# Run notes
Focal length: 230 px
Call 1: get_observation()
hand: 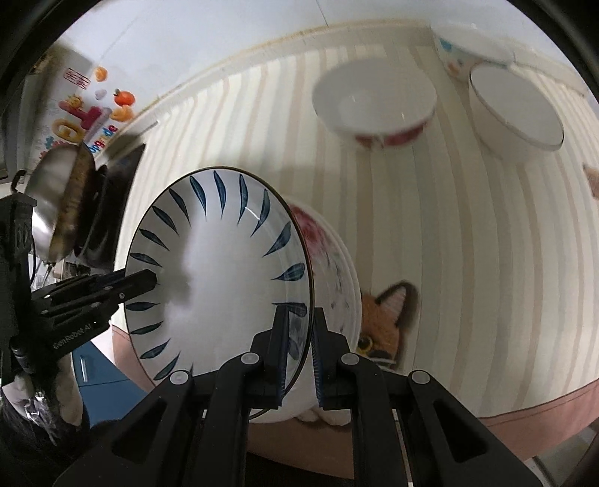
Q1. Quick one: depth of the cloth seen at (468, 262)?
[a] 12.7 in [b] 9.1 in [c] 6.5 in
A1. c

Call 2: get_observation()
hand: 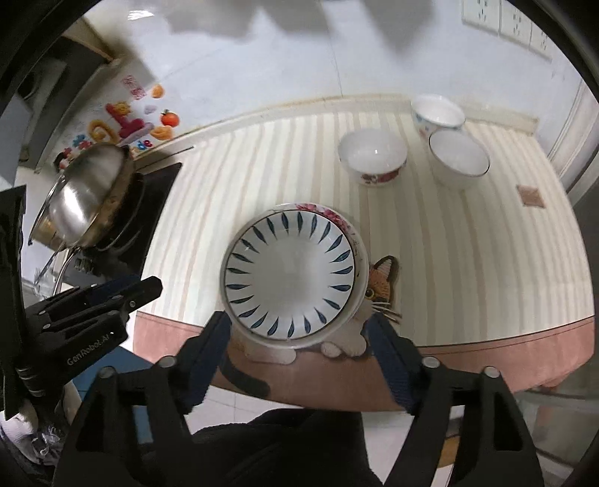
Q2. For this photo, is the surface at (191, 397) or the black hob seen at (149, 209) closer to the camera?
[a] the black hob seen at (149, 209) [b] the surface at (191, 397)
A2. b

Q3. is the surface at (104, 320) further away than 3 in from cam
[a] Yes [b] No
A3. a

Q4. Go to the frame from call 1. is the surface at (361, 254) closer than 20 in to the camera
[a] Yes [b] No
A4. a

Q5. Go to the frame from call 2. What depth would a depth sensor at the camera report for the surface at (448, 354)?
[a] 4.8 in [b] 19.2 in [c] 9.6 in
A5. c

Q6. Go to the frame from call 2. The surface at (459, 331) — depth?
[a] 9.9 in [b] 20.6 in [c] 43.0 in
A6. a

